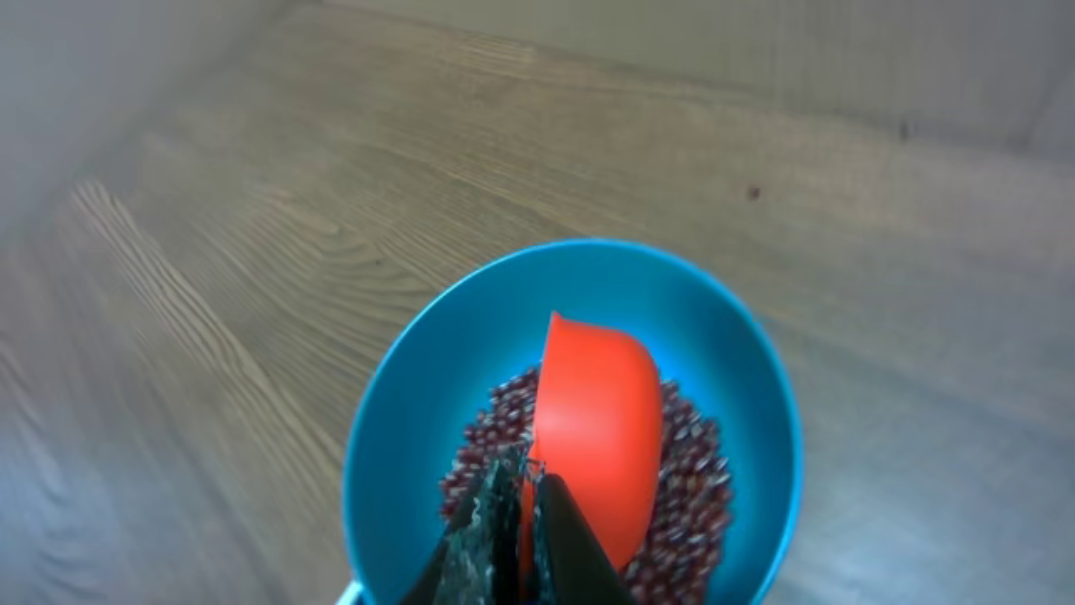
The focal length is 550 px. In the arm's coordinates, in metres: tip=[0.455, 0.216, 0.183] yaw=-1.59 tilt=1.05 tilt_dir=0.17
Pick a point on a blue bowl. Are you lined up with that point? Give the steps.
Blue bowl: pixel (617, 284)
Spot straight below the gripper: (644, 585)
Offset right in the picture ≈ 0.004 m
Offset up in the picture ≈ 0.117 m
Picture right, in the arm's axes = (cos(yaw), sin(yaw)) = (cos(-1.59), sin(-1.59)) = (-0.019, -1.000)
Picture up, in the arm's axes = (-sin(yaw), cos(yaw)) = (1.000, -0.019)
Move = offset right × picture right + offset up × picture up = 0.004 × (-0.019, -1.000) + 0.117 × (1.000, -0.019) = (0.117, -0.006) m
Target = tip + move = (0.455, 0.216) + (0.117, -0.006) = (0.572, 0.210) m
Length of the move = √(0.117² + (-0.006)²) = 0.117 m
Lined up (within 0.02 m)? 0.117 ≥ 0.02, so no
